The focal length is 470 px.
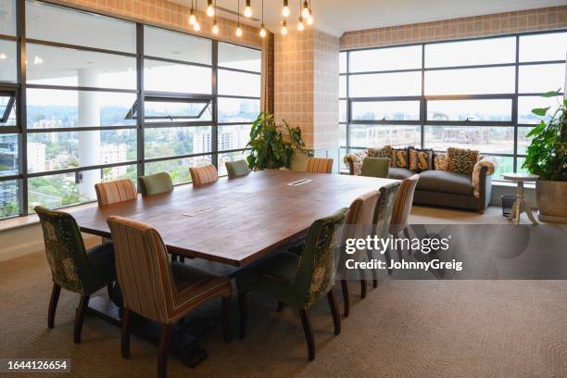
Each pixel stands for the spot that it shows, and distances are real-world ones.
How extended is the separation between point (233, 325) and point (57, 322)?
1.19 meters

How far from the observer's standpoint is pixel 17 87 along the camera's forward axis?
4.61 m

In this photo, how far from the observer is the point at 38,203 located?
4961mm

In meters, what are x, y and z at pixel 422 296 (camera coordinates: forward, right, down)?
(3.66, 1.08, 0.84)

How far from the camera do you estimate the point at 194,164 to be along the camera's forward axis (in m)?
6.91

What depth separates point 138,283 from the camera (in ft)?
8.11

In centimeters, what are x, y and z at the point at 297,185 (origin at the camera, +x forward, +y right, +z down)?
(460, 14, -3)

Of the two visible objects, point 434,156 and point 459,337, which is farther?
point 434,156

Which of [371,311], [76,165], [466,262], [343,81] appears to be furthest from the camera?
[343,81]

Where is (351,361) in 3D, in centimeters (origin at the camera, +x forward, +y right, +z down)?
(268, 39, 99)

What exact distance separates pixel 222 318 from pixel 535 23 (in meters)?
6.31

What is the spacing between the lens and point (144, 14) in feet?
18.7

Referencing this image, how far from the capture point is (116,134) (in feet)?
18.7

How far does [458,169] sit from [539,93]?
159 cm

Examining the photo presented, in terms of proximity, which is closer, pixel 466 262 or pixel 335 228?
pixel 335 228

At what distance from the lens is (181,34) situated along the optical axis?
646 cm

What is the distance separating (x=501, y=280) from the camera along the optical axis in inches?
159

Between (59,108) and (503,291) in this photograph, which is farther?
(59,108)

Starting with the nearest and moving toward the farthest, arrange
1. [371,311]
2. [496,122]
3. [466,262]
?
[371,311] < [466,262] < [496,122]

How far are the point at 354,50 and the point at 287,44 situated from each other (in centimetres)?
139

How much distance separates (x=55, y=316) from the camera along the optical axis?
10.6 feet

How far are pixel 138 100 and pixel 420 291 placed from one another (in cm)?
410

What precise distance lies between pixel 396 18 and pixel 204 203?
5.02m
